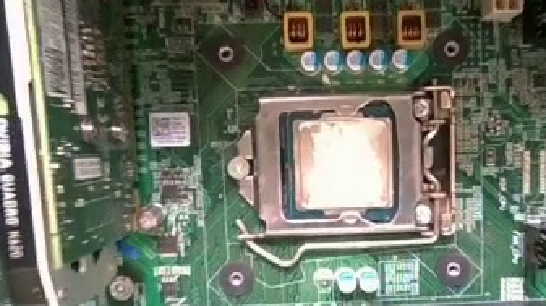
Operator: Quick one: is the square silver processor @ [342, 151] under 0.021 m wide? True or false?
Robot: false
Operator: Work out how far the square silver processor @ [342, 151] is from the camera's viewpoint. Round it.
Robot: about 21 cm
